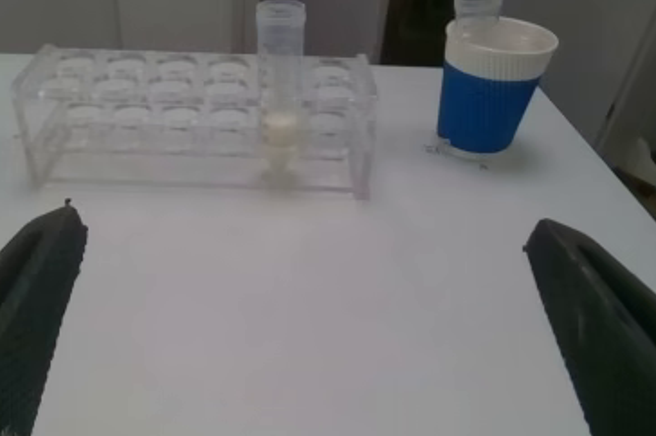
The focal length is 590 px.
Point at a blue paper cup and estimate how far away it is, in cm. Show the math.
Pixel: (500, 56)
Endpoints: (490, 154), (504, 18)
Size in pixels = √((504 − 490)² + (154 − 18)²) = 137 px
True size ≈ 9.9 cm
Distance from the camera = focal length × true size ÷ size in pixels = 590 × 9.9 ÷ 137 = 42.6 cm
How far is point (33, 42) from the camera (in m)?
1.385
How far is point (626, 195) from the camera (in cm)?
42.2
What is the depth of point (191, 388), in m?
0.285
